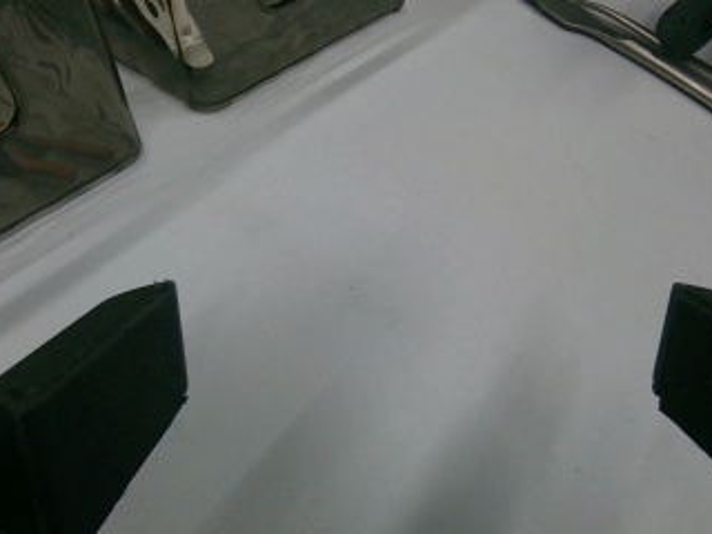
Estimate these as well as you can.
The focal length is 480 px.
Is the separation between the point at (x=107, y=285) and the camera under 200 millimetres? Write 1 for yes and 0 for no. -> 1
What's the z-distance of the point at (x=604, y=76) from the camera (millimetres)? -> 247
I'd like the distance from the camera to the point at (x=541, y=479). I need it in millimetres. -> 123
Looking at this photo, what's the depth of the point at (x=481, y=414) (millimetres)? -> 133
